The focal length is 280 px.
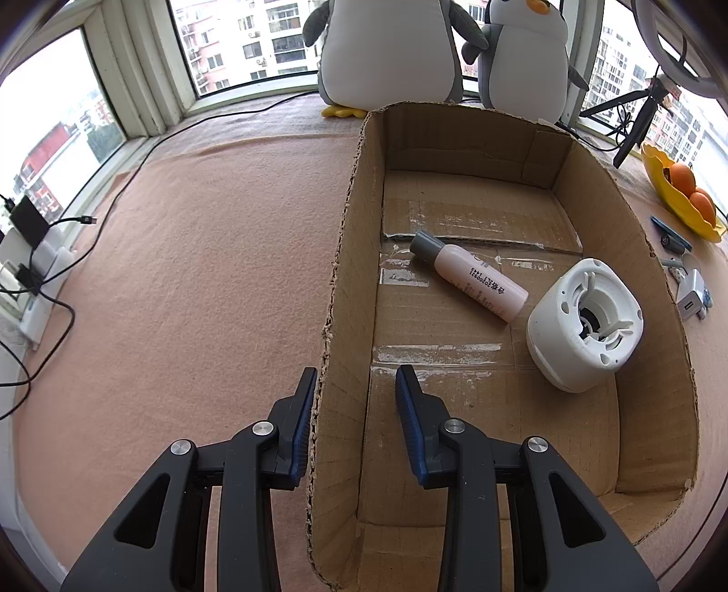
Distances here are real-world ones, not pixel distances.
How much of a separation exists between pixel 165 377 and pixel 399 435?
0.142 meters

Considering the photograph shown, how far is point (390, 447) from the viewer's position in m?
0.114

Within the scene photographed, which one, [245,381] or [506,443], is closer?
[506,443]

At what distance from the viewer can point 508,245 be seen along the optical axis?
0.542ft

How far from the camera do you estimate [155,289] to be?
17.5 cm

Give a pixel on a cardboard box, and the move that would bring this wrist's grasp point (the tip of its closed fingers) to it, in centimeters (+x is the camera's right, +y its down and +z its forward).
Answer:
(345, 254), offset (-0.4, -5.2, -2.9)

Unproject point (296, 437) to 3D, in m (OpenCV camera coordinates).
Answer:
(-0.018, 0.039, 0.074)

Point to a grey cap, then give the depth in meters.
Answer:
(427, 247), 0.151 meters

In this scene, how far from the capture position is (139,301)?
0.170 m

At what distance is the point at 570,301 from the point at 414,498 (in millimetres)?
109

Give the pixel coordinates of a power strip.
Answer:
[41, 269]

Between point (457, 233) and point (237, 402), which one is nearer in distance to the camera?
point (237, 402)

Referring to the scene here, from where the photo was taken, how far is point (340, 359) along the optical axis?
0.292 feet

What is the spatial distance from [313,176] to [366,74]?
0.153 m

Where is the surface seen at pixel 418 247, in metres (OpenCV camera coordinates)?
(0.034, -0.031, 0.153)

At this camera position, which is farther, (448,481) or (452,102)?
(452,102)

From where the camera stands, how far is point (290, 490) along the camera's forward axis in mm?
65

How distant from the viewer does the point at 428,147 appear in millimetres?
190

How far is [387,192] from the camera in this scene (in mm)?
193

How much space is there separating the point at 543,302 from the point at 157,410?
216 millimetres
